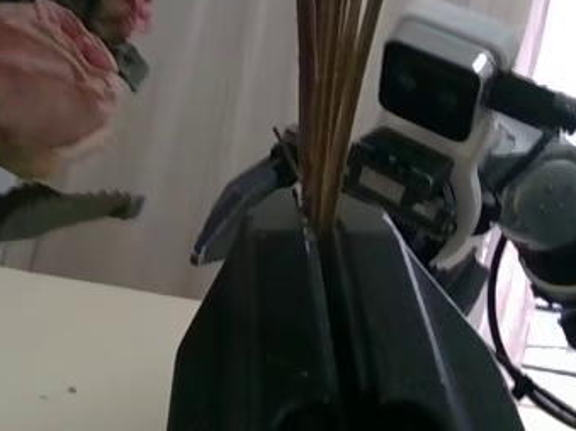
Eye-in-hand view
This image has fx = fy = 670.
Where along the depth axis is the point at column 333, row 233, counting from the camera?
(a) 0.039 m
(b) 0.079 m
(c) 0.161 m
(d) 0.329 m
(b)
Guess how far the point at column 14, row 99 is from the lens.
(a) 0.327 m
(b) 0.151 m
(b)
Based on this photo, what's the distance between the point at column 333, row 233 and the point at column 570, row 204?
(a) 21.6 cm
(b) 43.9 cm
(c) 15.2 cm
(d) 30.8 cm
(d)
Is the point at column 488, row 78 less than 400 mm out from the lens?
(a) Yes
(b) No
(a)
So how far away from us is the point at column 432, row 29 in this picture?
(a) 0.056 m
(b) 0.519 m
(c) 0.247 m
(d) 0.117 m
(c)
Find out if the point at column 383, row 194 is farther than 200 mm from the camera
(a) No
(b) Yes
(b)
